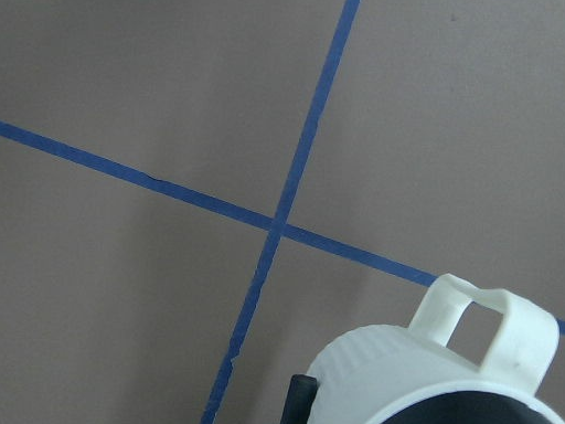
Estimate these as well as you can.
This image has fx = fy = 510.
The depth of point (158,362) exceeds that of point (300,395) by 17.2 cm.
The segment joining point (120,240) and point (300,395) has a length of 21.8 cm.
From the viewpoint of this photo, point (95,321) is 36.9 cm away.
The picture puts point (375,186) at a depth of 37.8 cm.
In the real scene, point (158,362) and point (510,186) are separated by 29.0 cm, point to point.
Taking depth into account, point (375,186) and point (95,321) are 22.6 cm apart.
Point (510,186) appears at a camera distance of 38.2 cm.
